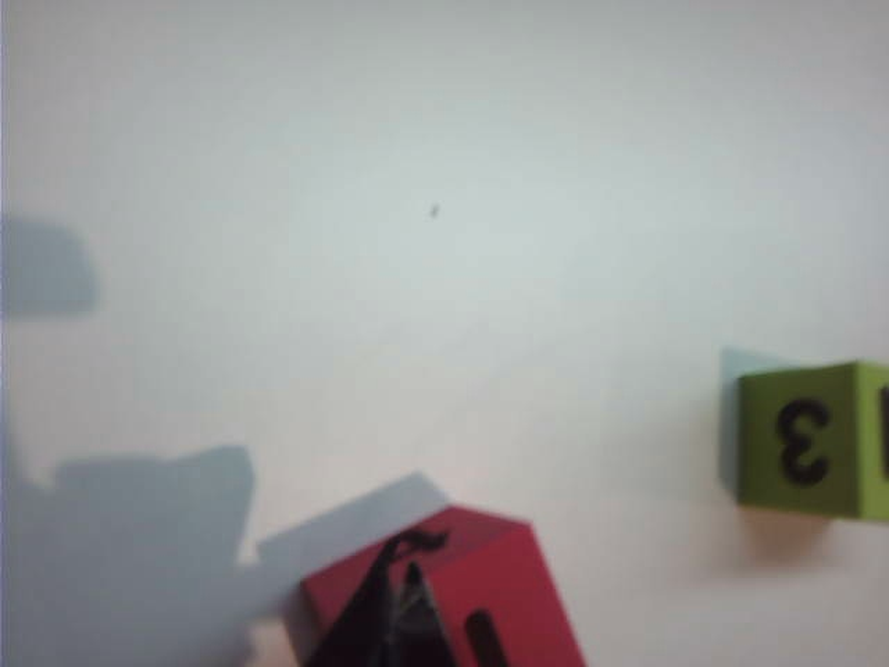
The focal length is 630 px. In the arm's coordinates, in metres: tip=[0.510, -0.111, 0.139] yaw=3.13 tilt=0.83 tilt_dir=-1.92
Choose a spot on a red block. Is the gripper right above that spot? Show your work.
Red block: at (489, 569)
Where the gripper would land: (310, 547)
Offset right in the picture ≈ 0.033 m
Offset up in the picture ≈ -0.002 m
Picture right, in the arm's axes = (cos(yaw), sin(yaw)) = (cos(3.13), sin(3.13)) = (-1.000, 0.012)
Picture up, in the arm's axes = (-sin(yaw), cos(yaw)) = (-0.012, -1.000)
Move = offset right × picture right + offset up × picture up = 0.033 × (-1.000, 0.012) + (-0.002) × (-0.012, -1.000) = (-0.033, 0.002) m
Goal = tip + move = (0.510, -0.111) + (-0.033, 0.002) = (0.477, -0.109) m
Length of the move = √((-0.033)² + 0.002²) = 0.033 m
Lined up (within 0.02 m)? 0.033 ≥ 0.02, so no
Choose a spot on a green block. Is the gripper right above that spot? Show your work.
Green block: at (813, 441)
Where the gripper would land: (310, 547)
Offset right in the picture ≈ 0.160 m
Offset up in the picture ≈ 0.036 m
Picture right, in the arm's axes = (cos(yaw), sin(yaw)) = (cos(3.13), sin(3.13)) = (-1.000, 0.012)
Picture up, in the arm's axes = (-sin(yaw), cos(yaw)) = (-0.012, -1.000)
Move = offset right × picture right + offset up × picture up = 0.160 × (-1.000, 0.012) + 0.036 × (-0.012, -1.000) = (-0.160, -0.034) m
Goal = tip + move = (0.510, -0.111) + (-0.160, -0.034) = (0.350, -0.145) m
Length of the move = √((-0.160)² + (-0.034)²) = 0.164 m
Lined up (within 0.02 m)? 0.164 ≥ 0.02, so no
